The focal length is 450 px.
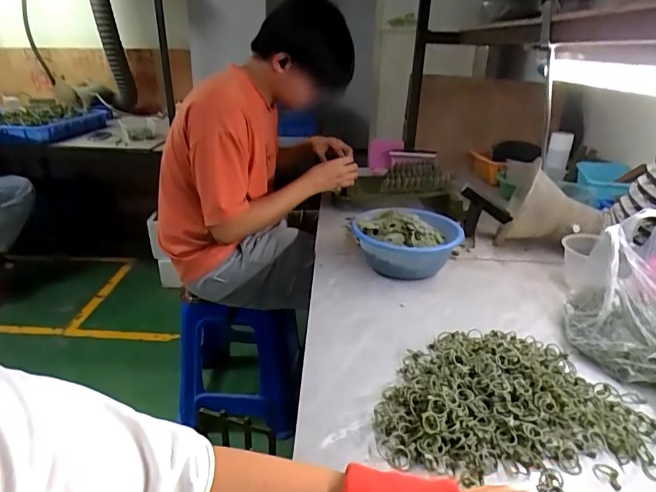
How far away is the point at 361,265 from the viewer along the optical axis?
95.9 centimetres

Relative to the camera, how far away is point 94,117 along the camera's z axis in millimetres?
2538

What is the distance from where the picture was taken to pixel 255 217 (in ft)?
3.705

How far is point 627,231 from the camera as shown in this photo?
26.89 inches

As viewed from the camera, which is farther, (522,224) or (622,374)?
(522,224)

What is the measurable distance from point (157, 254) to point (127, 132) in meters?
0.639

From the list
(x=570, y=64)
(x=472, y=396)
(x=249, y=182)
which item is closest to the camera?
(x=472, y=396)

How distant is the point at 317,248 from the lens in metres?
1.015

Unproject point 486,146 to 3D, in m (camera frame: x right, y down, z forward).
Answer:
(0.621, -0.389, 1.750)

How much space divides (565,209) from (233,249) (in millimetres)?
782

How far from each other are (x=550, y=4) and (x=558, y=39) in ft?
0.219

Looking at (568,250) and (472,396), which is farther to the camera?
(568,250)

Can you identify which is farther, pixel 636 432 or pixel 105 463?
pixel 636 432

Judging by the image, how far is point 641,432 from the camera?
1.811 feet

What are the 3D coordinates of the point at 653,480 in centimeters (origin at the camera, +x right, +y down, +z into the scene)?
(36.1, 26.0, 49.6)

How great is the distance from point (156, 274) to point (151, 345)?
499 mm

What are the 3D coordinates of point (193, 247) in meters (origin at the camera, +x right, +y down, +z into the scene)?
(-0.353, 0.004, 1.171)

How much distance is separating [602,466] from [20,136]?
2.563 meters

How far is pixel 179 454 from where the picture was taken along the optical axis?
0.321 m

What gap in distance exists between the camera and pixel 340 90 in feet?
3.610

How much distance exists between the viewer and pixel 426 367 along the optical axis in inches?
25.26

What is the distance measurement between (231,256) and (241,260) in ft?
0.089

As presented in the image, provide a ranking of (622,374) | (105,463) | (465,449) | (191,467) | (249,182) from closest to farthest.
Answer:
(105,463) < (191,467) < (465,449) < (622,374) < (249,182)
